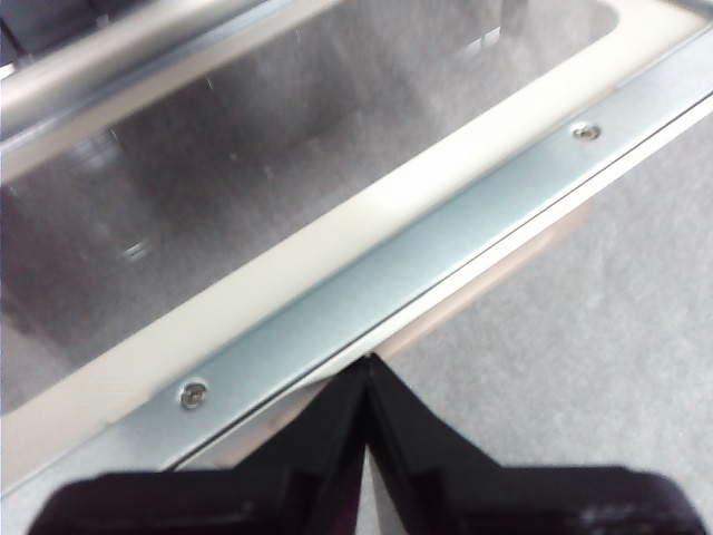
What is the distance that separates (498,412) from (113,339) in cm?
18.3

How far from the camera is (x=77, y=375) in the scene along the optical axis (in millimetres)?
135

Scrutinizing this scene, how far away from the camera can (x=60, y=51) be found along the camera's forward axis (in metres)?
0.21

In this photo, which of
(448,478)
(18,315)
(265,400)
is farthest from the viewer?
(18,315)

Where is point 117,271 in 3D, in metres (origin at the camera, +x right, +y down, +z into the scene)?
(-0.118, 0.001, 0.242)

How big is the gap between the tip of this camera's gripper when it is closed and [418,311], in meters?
0.02

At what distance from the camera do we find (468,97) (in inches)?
10.89

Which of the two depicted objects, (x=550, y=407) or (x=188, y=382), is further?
(x=550, y=407)

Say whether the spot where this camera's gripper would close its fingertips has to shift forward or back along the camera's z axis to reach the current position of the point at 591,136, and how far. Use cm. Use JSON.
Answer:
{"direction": "forward", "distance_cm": 1.9}

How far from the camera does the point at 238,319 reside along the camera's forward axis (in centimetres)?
13.4

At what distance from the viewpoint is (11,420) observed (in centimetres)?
13.2

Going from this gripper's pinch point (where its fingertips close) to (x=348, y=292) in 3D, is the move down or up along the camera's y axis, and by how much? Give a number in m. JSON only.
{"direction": "up", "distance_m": 0.023}

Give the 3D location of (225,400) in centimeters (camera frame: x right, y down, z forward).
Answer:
(-3.3, 3.2, 12.1)

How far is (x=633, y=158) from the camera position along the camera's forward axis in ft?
0.45

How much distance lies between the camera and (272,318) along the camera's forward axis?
0.429 feet

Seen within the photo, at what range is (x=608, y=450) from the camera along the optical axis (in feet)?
0.82

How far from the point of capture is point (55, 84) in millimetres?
214

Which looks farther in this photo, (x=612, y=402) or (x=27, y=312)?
(x=612, y=402)

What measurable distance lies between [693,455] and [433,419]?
9.07 inches

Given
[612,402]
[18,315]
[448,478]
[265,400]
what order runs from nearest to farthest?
[448,478] < [265,400] < [18,315] < [612,402]

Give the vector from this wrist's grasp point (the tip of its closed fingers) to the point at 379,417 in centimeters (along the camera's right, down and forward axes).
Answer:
(0.2, -0.1, -2.6)

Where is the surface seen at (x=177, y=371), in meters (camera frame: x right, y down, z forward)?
(-0.048, 0.026, 0.130)

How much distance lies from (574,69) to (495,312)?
0.13 metres

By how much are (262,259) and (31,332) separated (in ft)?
0.48

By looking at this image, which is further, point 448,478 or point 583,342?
point 583,342

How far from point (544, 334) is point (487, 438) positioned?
0.06m

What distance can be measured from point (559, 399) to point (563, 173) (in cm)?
15.2
